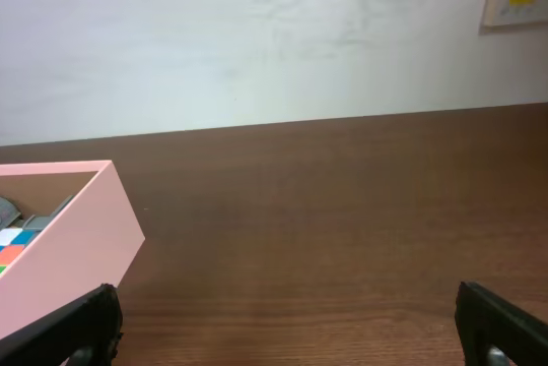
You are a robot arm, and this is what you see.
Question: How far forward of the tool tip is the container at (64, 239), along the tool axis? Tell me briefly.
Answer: 13.7 cm or so.

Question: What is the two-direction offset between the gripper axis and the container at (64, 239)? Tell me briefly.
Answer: Go 16.6 cm to the left and 7.3 cm down.

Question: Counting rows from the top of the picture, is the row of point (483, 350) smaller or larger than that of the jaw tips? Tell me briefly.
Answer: The row number is larger for point (483, 350).

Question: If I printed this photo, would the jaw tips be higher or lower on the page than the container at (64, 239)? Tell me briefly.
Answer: In the photo, the jaw tips appear lower than the container at (64, 239).

